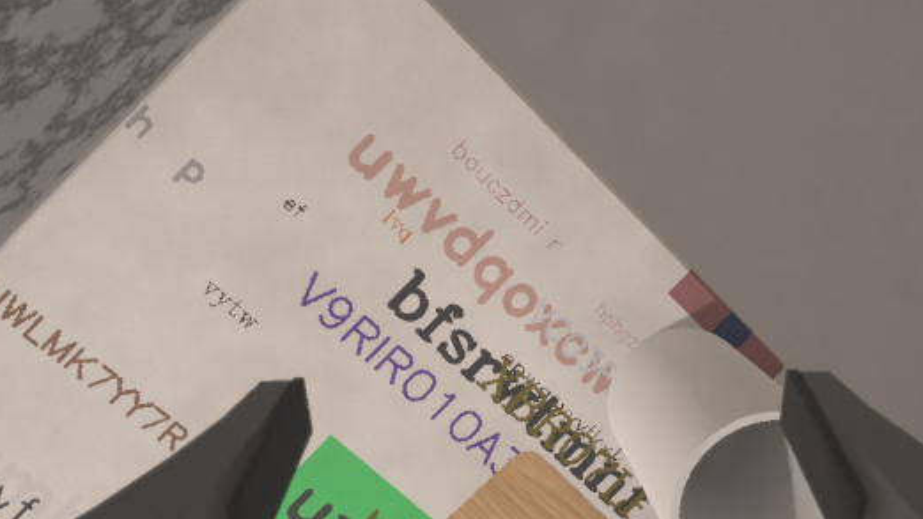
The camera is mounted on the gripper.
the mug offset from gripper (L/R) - right 3 in
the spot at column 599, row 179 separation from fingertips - 9 in
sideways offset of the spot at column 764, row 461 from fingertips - right 4 in
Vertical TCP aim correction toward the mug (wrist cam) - down
